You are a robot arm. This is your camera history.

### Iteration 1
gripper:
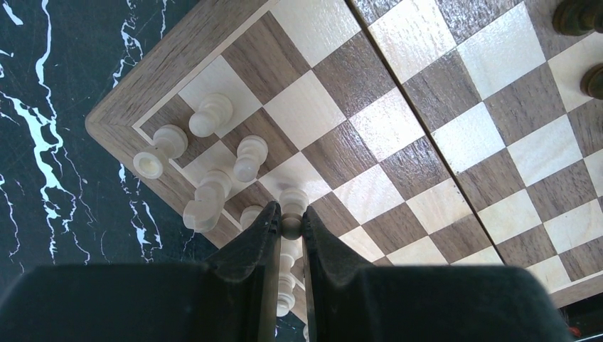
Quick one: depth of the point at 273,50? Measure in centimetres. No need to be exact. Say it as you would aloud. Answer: Fourteen centimetres
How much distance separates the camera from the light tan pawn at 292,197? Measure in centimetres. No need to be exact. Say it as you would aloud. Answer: Sixteen centimetres

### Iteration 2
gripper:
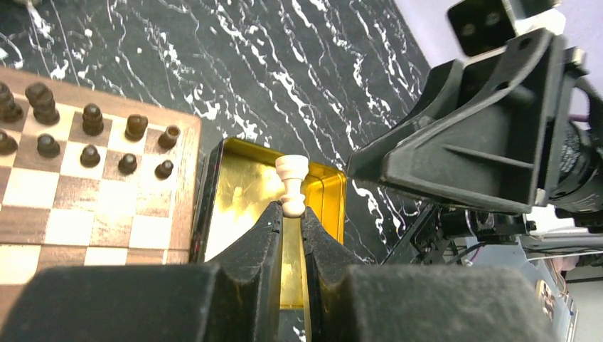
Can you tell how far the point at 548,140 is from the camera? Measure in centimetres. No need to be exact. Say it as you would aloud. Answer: Sixteen centimetres
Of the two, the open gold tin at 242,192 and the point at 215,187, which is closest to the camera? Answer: The point at 215,187
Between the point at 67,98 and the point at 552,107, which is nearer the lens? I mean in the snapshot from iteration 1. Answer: The point at 552,107
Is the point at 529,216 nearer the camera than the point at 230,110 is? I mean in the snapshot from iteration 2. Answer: No

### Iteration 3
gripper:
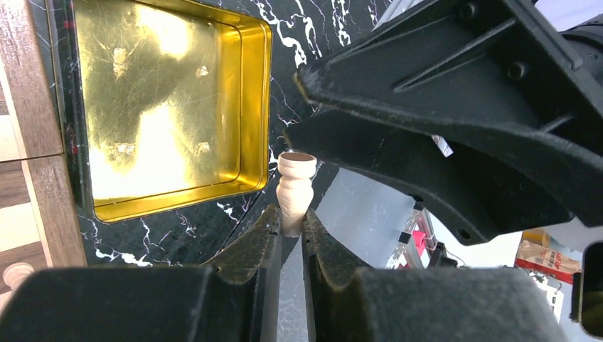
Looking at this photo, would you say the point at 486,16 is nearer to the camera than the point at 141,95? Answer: Yes
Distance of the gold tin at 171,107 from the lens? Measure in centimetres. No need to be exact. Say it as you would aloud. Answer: Twenty-nine centimetres
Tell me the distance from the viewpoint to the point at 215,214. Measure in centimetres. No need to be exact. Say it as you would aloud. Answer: Thirty-six centimetres
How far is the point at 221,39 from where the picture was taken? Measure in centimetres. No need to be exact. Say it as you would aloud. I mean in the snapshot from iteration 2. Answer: Forty-one centimetres

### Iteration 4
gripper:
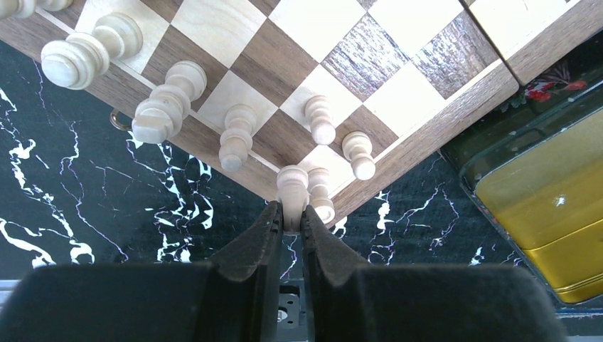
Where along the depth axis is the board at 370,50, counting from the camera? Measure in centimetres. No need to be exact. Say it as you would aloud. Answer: Fourteen centimetres
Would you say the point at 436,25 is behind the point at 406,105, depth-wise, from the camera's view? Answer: No
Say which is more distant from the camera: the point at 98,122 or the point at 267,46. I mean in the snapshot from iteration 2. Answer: The point at 267,46
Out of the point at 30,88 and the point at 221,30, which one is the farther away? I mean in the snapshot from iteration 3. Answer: The point at 221,30
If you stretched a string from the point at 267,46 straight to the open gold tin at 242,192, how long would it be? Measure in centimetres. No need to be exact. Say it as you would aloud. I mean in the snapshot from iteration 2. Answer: Twenty-two centimetres
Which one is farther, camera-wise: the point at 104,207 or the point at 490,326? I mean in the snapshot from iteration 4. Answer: The point at 104,207
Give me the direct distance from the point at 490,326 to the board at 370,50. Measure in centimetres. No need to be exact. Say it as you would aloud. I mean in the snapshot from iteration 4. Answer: Thirteen centimetres
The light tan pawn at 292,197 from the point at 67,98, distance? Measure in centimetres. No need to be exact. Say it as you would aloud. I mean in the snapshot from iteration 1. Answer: Fifteen centimetres
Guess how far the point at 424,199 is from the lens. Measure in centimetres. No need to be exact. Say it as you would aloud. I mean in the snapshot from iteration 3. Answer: Seventeen centimetres
